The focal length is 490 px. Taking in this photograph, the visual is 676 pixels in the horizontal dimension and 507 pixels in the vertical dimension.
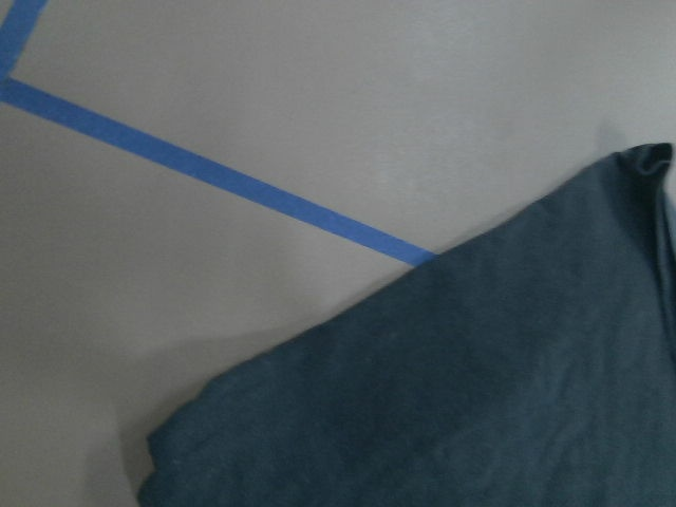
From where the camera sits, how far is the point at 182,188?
20.3 cm

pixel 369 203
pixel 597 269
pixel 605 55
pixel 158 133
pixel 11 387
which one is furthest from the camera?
pixel 605 55

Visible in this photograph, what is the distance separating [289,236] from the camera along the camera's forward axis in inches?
8.58

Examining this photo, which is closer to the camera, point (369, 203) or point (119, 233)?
point (119, 233)

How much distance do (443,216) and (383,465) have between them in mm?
121

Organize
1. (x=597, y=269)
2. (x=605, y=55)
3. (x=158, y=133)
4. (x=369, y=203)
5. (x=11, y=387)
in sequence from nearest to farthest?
(x=11, y=387)
(x=158, y=133)
(x=369, y=203)
(x=597, y=269)
(x=605, y=55)

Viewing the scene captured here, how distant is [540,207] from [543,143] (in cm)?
4.2

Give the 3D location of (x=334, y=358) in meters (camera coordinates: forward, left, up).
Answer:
(0.215, 0.002, -0.045)

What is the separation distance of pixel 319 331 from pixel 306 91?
0.110 metres

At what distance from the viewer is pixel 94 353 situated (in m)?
0.186

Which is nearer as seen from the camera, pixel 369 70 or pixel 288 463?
pixel 288 463

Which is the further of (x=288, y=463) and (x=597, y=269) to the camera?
(x=597, y=269)

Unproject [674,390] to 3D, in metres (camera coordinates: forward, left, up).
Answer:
(0.286, -0.197, -0.078)

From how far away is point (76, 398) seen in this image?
0.182m

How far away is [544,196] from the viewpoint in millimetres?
270

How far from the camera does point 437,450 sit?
0.747 ft

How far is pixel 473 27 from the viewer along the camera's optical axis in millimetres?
266

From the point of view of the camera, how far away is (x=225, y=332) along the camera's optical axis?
8.03 inches

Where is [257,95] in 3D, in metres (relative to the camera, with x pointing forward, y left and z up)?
(0.218, 0.036, 0.072)

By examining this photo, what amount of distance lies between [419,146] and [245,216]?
0.096 metres

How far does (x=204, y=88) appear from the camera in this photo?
0.210m

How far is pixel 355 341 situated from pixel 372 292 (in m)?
0.025

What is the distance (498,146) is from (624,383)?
0.492ft
